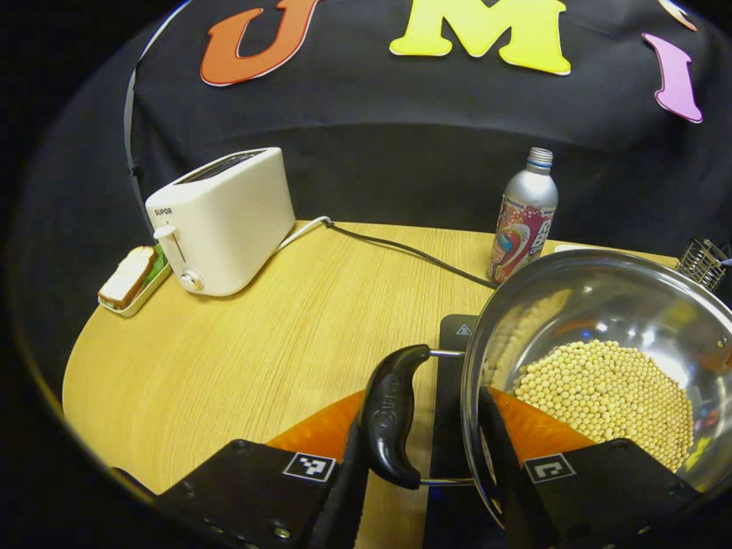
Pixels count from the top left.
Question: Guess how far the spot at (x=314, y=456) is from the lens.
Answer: 82 mm

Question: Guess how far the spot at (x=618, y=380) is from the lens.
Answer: 140 mm

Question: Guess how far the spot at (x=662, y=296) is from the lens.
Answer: 144 mm

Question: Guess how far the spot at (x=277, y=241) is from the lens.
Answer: 414 mm

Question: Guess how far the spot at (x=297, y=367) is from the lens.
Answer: 249 mm

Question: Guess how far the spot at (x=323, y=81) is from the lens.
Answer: 412 mm

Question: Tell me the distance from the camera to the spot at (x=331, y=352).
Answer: 262 mm

